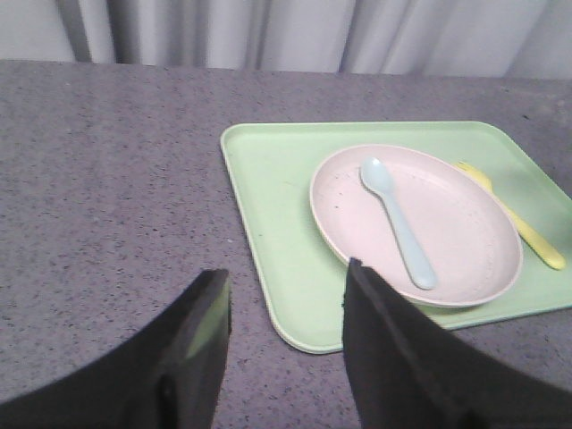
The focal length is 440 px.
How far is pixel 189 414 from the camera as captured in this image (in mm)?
83

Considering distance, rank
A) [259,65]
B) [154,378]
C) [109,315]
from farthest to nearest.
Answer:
[259,65] → [109,315] → [154,378]

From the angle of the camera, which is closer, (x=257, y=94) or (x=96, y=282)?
(x=96, y=282)

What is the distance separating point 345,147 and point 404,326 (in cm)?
43.3

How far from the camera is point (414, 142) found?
54.4 centimetres

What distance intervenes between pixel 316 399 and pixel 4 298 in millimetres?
226

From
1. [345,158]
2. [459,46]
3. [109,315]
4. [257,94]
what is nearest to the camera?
[109,315]

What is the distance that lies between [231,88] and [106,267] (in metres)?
0.300

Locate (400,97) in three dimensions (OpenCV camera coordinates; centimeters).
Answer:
(16.2, -13.8, 62.6)

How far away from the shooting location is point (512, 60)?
28.65 inches

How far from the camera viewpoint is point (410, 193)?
46.1 centimetres

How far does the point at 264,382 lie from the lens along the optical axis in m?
0.299

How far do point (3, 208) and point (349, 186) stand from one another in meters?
0.310

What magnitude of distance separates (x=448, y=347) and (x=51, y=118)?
1.550 ft

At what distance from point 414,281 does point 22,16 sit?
1.613 ft

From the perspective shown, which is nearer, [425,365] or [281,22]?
[425,365]

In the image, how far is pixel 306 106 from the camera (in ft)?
1.843

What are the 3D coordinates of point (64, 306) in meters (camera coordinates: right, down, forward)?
(-0.156, 0.078, 0.311)

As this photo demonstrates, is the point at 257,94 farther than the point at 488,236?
Yes

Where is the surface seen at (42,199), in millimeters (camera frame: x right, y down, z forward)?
(-207, 4, 374)

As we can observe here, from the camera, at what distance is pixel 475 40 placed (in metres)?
0.689

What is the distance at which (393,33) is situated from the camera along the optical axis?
62.5 cm

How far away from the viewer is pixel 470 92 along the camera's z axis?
0.675 m
